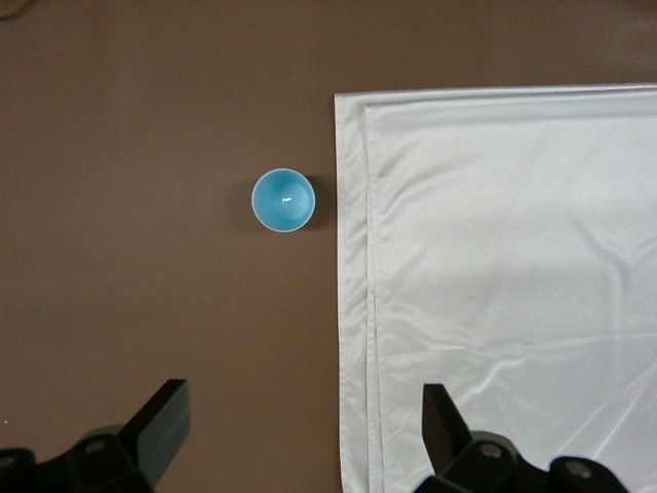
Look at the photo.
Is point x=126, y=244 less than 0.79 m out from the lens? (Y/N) Y
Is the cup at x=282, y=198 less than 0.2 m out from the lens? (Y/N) N
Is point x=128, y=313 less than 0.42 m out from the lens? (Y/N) N
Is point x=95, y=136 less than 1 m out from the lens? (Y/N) Y
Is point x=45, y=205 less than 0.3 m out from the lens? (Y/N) N
